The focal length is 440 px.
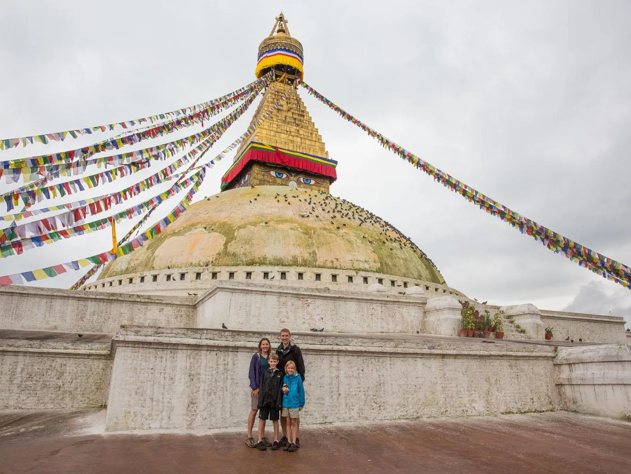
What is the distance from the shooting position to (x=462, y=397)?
8378 mm

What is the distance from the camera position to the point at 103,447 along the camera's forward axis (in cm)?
521

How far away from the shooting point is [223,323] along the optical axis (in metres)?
12.3

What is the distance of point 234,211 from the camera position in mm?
18995

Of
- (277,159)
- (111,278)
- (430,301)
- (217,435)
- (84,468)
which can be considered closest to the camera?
(84,468)

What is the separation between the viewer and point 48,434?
597 cm

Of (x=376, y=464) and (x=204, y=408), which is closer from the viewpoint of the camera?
(x=376, y=464)

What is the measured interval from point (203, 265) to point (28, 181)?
789 centimetres

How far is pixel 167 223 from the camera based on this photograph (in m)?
11.7

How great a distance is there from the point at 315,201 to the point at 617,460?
52.6 feet

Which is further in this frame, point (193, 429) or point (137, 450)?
point (193, 429)

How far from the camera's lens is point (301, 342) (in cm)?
744

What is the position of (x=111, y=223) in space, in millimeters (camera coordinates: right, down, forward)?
(-4952, -317, 10447)

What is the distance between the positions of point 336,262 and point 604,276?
28.3 feet

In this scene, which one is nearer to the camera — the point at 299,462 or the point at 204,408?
the point at 299,462

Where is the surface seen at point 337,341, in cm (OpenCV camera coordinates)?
(38, 183, 774)

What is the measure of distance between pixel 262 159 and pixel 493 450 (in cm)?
2000

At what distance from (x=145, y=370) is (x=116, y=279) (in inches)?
493

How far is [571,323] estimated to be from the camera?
54.7 feet

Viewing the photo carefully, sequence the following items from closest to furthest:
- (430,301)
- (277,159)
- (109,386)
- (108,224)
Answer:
(109,386) → (108,224) → (430,301) → (277,159)

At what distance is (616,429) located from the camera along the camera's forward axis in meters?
7.52

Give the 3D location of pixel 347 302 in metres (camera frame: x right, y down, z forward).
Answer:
(1.02, 2.09, 14.01)

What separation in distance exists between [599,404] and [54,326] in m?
13.9
